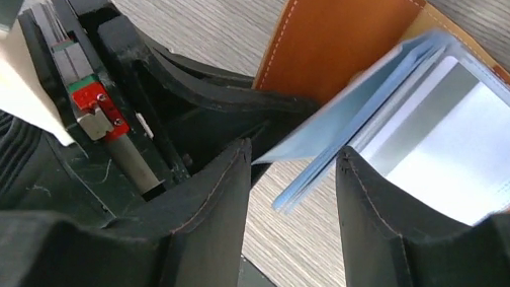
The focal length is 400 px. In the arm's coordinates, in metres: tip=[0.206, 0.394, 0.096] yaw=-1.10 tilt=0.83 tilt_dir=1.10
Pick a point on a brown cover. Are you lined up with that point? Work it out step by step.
Brown cover: pixel (345, 13)
Going straight down, the gripper lands at: (328, 132)
Offset right in the image ≈ -0.004 m
Offset up in the image ≈ 0.050 m
Image right, in the arm's axes = (cos(yaw), sin(yaw)) = (cos(-1.10), sin(-1.10)) = (0.454, -0.891)
Image up, in the arm's axes = (-sin(yaw), cos(yaw)) = (0.891, 0.454)
Move = offset right × image right + offset up × image up = -0.004 × (0.454, -0.891) + 0.050 × (0.891, 0.454) = (0.043, 0.026) m
New position = tip + move = (0.206, 0.394) + (0.043, 0.026) = (0.249, 0.420) m
Distance to move = √(0.043² + 0.026²) = 0.050 m
Lined up (within 0.02 m)? 0.050 ≥ 0.02, so no
